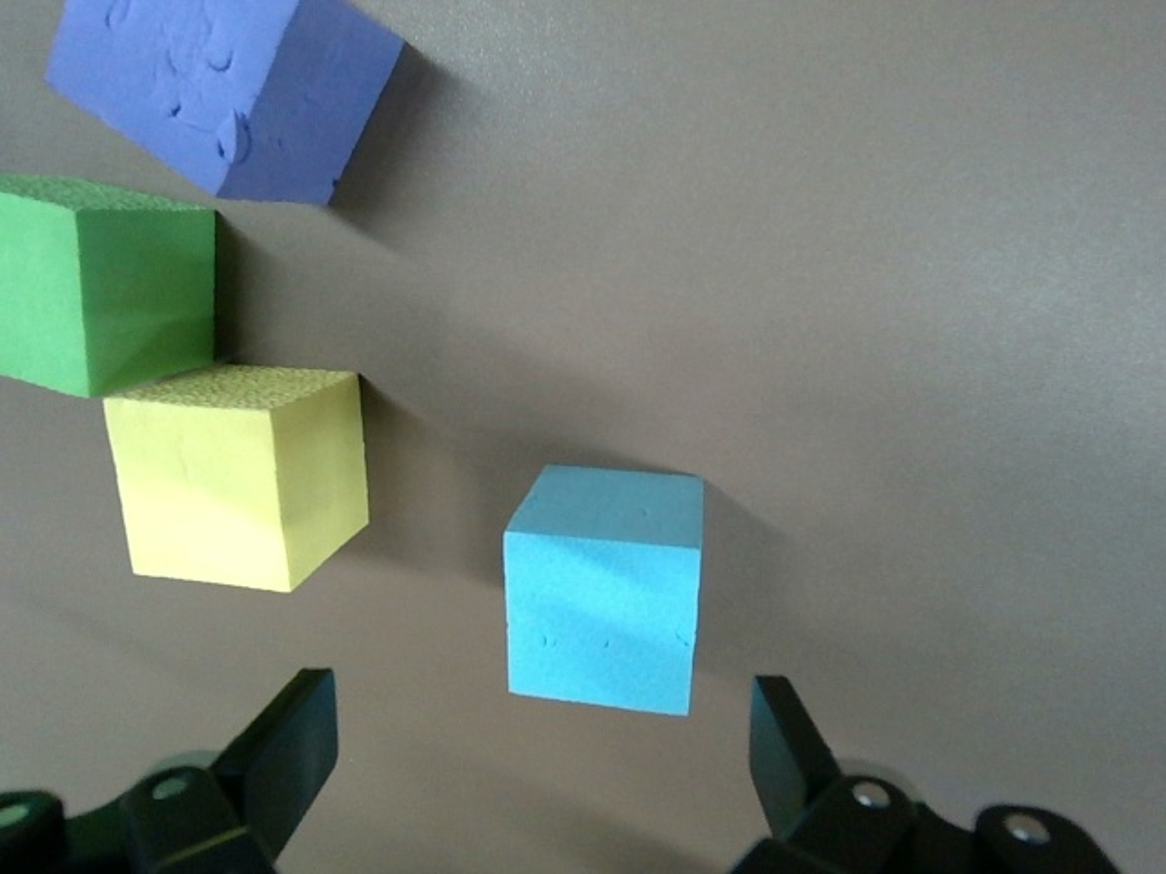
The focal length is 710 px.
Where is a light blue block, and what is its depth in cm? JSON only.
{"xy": [607, 585], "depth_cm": 21.2}
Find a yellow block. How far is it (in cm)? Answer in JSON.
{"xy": [237, 474], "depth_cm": 22.5}
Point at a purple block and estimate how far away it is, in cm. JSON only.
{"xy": [226, 82], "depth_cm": 18.7}
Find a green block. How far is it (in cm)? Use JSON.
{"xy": [101, 281], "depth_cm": 22.1}
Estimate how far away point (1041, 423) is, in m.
0.234
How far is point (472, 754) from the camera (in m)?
0.319
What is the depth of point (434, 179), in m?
0.244
